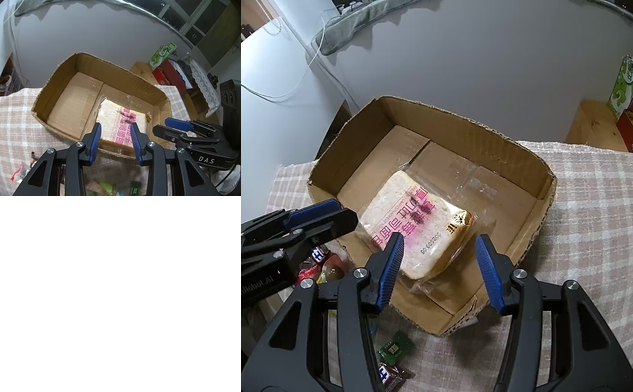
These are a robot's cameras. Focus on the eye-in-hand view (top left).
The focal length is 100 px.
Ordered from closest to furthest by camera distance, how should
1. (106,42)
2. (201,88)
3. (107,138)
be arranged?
(107,138), (106,42), (201,88)

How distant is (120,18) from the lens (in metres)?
0.43

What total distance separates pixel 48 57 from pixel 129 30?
535 millimetres

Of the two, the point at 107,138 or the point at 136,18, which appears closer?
the point at 107,138

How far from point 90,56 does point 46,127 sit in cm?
16.9

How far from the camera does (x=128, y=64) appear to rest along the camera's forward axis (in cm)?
82.4

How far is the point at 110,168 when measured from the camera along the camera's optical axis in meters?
0.16

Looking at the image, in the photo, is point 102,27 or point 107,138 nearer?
point 107,138

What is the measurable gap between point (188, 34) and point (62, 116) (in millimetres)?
2340

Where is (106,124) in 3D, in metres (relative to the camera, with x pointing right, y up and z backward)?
(-0.024, -0.046, -0.168)

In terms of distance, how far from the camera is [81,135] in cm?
16.8

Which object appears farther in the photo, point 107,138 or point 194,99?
point 194,99

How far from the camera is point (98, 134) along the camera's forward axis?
3.89 inches

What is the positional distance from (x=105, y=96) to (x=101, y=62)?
0.262 ft

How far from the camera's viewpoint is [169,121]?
176mm

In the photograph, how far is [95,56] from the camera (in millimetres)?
204

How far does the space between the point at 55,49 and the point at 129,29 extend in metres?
0.47

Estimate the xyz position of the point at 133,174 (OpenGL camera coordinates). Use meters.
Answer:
(0.030, -0.167, -0.169)

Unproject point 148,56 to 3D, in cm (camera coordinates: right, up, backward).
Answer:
(25.5, 36.7, -81.1)

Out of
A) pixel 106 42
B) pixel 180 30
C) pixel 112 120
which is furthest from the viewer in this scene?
pixel 180 30

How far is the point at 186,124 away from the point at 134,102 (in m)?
0.14

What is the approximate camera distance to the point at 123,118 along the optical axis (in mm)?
185

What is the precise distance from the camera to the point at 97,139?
9.4 cm
